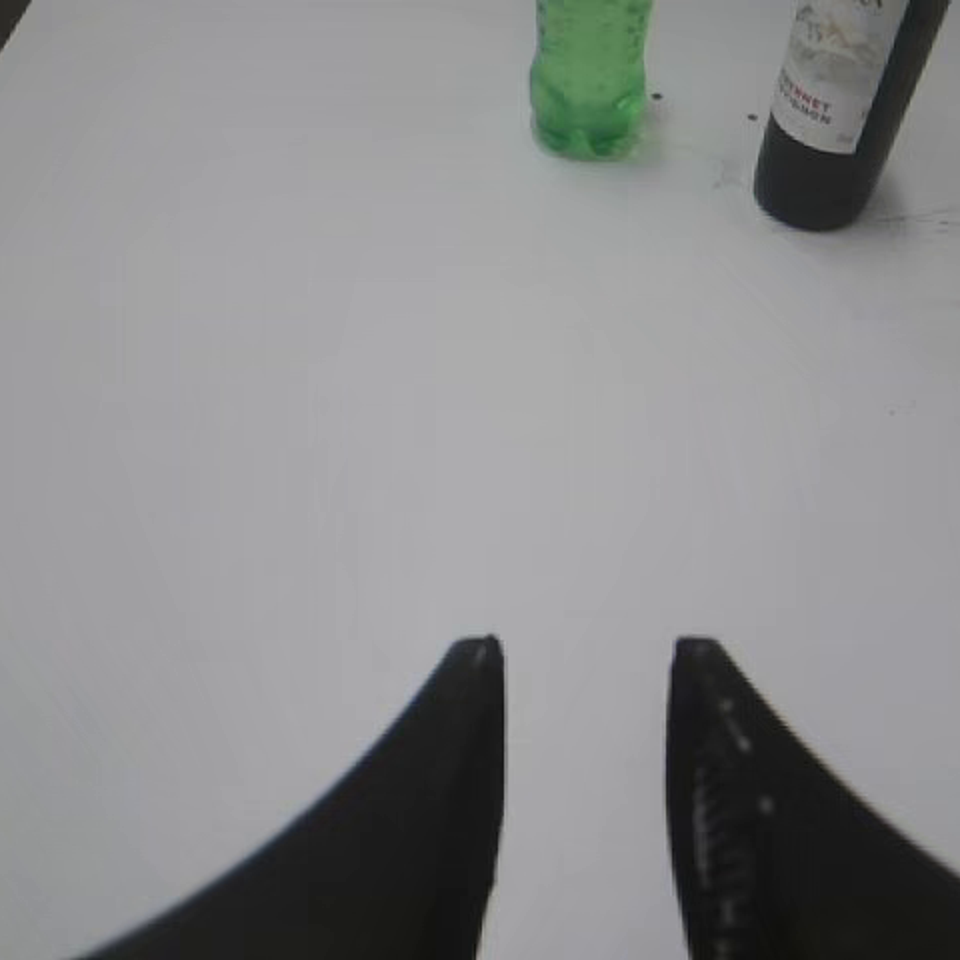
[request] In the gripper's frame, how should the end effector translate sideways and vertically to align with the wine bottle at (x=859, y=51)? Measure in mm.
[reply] Move 114 millimetres right and 85 millimetres up.
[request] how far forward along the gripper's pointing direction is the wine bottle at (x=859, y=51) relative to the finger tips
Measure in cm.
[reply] Looks like 33.6 centimetres.
